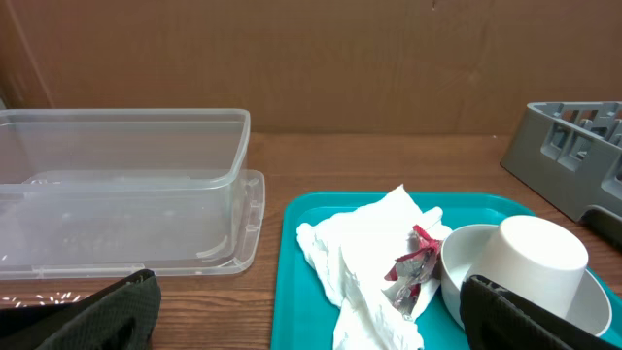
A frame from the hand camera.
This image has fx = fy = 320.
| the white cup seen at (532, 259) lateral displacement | 0.151 m right. |
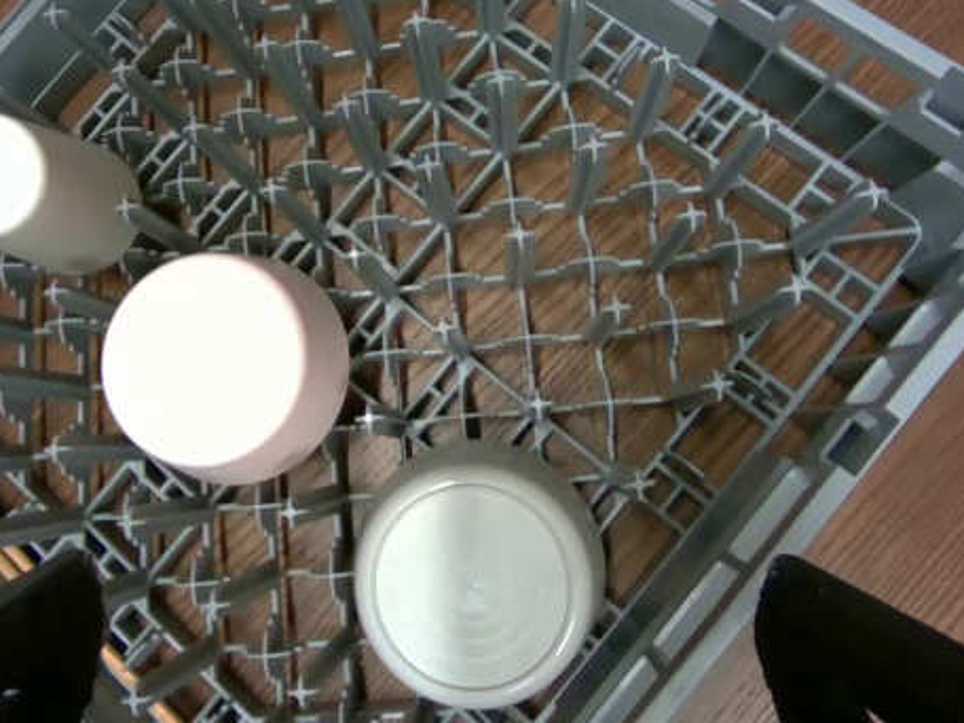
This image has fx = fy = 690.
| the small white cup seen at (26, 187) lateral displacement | 0.182 m left. |
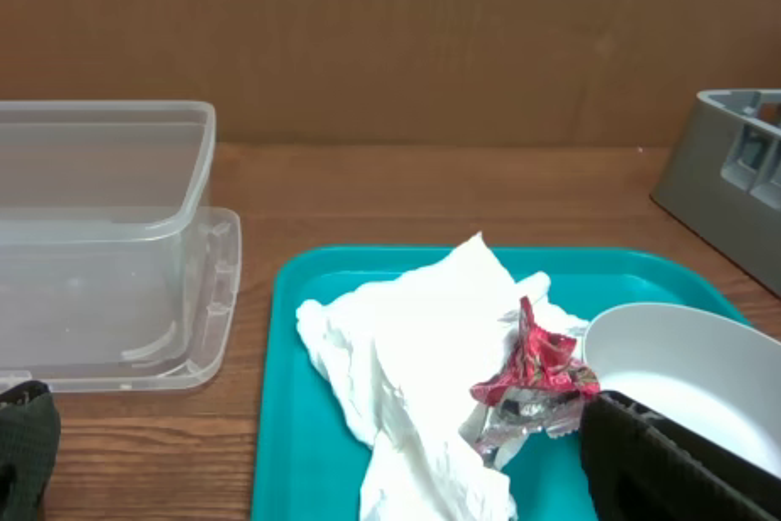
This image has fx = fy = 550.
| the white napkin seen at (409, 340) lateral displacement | 0.049 m right. |
